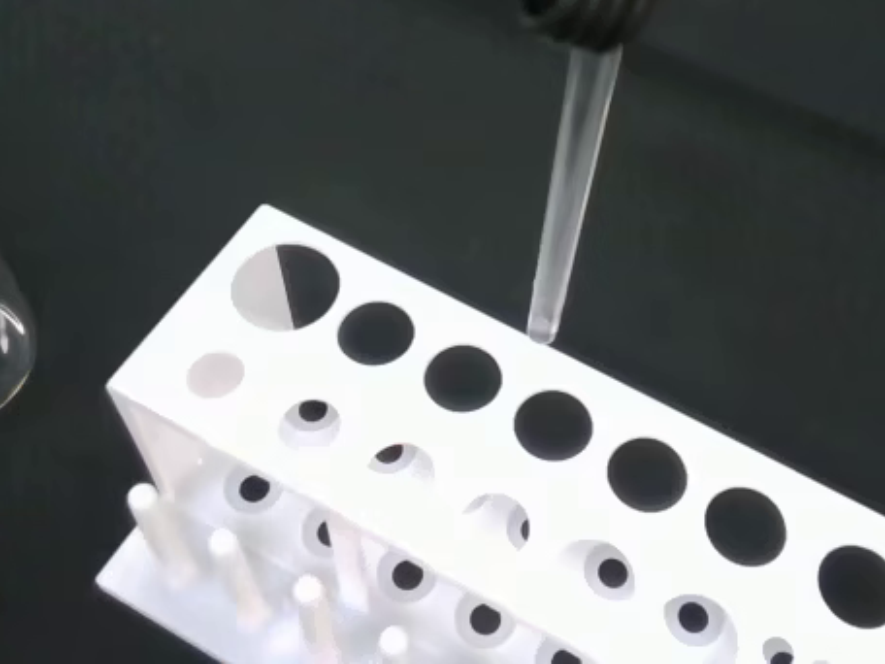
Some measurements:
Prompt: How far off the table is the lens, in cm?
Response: 39.2 cm

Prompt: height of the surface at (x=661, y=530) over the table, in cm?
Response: 8.8 cm

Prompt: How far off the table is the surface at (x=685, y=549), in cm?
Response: 8.7 cm

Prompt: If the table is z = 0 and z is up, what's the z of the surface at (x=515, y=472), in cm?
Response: 8.8 cm

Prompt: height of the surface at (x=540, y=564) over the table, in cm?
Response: 8.7 cm

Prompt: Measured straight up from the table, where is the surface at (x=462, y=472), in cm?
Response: 8.8 cm

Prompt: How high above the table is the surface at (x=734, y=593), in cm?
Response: 8.8 cm

